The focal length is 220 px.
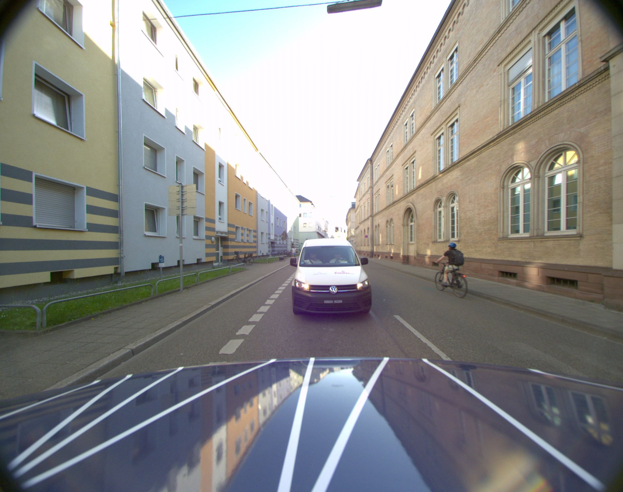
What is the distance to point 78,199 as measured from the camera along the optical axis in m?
6.57

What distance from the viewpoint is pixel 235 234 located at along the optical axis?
18314 millimetres

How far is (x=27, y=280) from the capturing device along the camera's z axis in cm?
532

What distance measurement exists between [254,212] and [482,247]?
19.6 meters

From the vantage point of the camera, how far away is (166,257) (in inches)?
402

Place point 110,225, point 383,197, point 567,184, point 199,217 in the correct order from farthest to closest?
point 383,197 > point 199,217 > point 110,225 > point 567,184

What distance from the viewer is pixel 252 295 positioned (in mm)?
7765

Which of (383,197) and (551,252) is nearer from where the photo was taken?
(551,252)

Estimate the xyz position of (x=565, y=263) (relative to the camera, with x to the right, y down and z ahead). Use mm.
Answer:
(7380, 427, 6394)

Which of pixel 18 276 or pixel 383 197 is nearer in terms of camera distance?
pixel 18 276

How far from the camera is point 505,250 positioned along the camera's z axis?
27.9ft

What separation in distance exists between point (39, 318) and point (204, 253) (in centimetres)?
919

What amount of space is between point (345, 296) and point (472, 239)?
933 cm

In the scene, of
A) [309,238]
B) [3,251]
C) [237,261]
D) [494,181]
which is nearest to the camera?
[3,251]

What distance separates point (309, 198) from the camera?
6684 cm

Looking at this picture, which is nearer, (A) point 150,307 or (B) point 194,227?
(A) point 150,307

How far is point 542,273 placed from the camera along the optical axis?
6.96 metres

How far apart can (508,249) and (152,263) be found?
14.4 metres

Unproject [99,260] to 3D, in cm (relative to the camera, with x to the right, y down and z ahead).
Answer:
(-696, 38, 715)

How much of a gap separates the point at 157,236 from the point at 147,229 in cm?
55

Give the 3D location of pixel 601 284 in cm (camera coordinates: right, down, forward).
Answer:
(722, 90, 547)

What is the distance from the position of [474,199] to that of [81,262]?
49.9ft

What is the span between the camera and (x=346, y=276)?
193 inches
